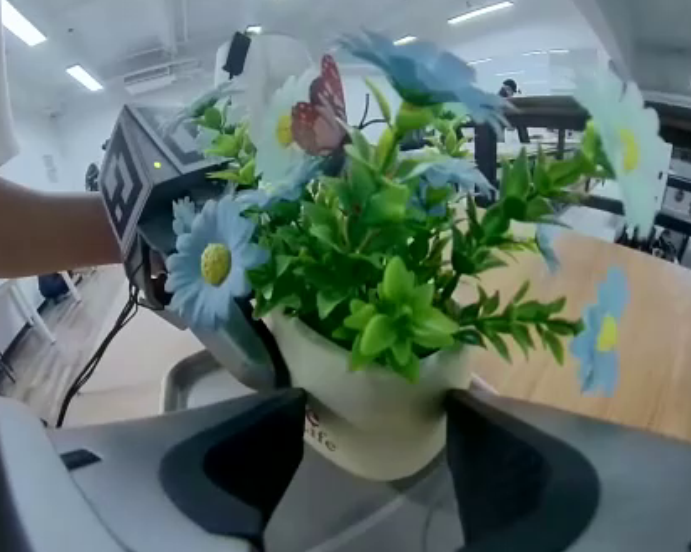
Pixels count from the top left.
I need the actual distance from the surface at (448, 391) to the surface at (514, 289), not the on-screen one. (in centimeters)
I get 23.2 cm.
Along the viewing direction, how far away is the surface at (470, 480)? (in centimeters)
It's roughly 6.6 cm from the lens.
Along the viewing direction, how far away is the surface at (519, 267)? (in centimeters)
Estimated at 31.0 cm.
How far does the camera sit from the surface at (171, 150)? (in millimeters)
Looks like 131 mm.
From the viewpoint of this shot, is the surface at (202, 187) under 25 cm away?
yes
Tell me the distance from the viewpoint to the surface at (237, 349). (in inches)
I'd say 4.6 in.
